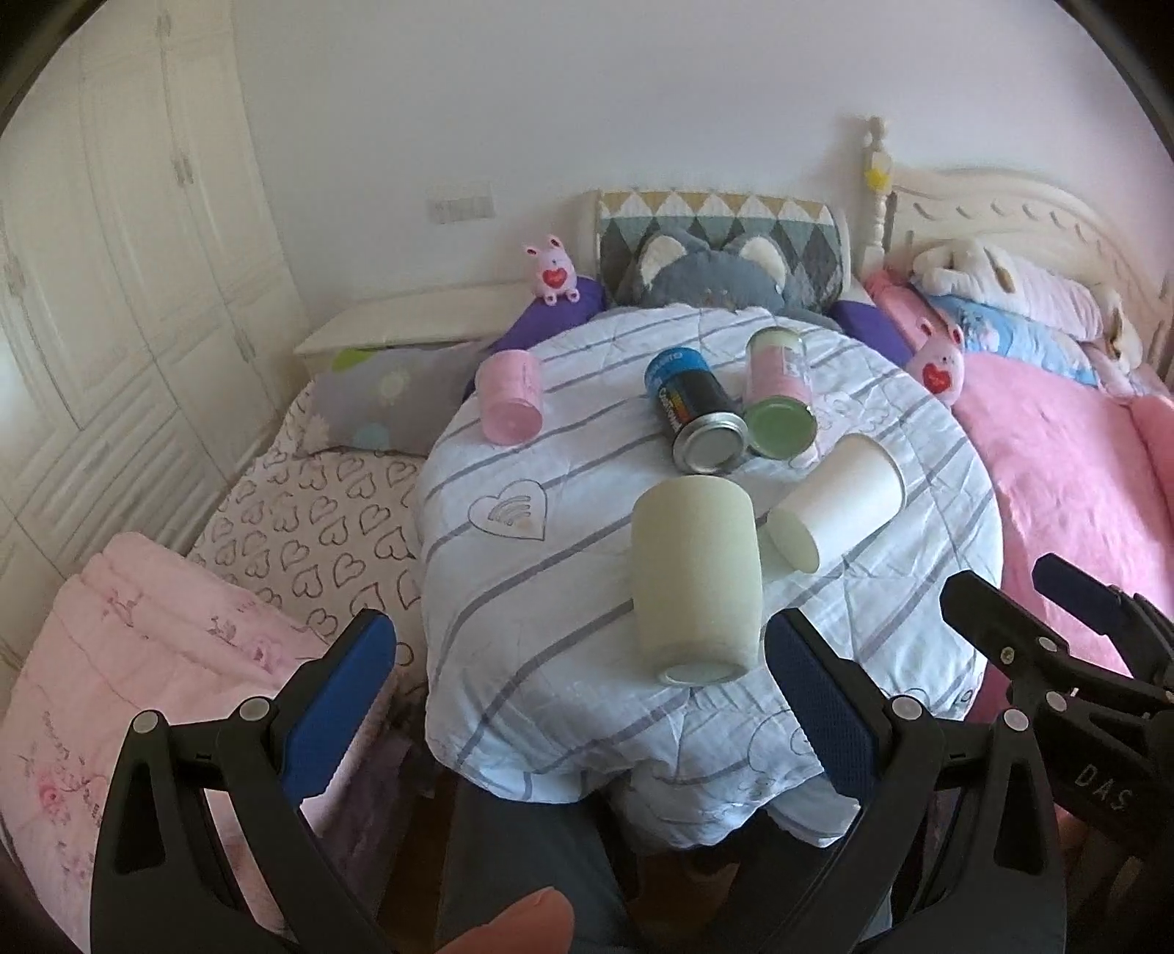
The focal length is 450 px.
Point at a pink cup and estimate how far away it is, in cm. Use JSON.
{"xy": [507, 376], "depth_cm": 40.3}
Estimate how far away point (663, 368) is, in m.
0.392
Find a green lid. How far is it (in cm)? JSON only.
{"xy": [780, 425], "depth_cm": 35.0}
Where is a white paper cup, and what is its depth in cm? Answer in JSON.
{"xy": [853, 492], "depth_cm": 25.9}
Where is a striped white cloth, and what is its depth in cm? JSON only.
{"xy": [544, 704], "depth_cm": 26.4}
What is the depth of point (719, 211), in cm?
101.7
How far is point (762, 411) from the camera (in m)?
0.347
